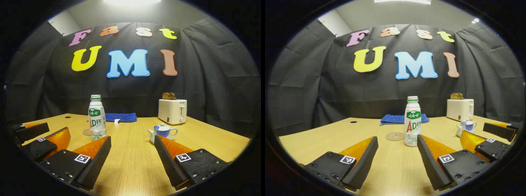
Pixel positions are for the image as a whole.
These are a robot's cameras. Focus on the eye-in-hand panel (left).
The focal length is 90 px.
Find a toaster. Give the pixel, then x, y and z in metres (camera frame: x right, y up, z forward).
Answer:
[172, 111], at (0.238, -0.084, 0.447)

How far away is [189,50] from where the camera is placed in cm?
66.7

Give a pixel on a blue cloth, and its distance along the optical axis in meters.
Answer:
(120, 117), 0.591 meters

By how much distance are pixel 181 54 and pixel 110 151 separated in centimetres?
105.8

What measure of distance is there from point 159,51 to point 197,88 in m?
0.550

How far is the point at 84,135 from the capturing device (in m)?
0.311

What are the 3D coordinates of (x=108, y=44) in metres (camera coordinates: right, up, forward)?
(-0.227, 0.612, 0.696)

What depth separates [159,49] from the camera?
69.9cm

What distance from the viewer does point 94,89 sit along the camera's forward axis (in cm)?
68.5

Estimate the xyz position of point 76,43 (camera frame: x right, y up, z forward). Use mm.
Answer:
(-637, 736, 665)

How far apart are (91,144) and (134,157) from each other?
157 mm

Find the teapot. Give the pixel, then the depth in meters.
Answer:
(163,132), 0.247 meters

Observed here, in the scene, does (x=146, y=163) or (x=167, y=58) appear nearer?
(x=146, y=163)

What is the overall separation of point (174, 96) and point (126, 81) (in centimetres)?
38.8

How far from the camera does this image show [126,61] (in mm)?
679

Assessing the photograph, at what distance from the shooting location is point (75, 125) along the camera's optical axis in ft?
1.384

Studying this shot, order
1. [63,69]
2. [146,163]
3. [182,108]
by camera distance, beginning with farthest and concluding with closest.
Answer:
[63,69]
[182,108]
[146,163]

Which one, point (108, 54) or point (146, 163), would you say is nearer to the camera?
point (146, 163)

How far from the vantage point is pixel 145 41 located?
2.318 ft

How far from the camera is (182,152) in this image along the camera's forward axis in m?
0.072
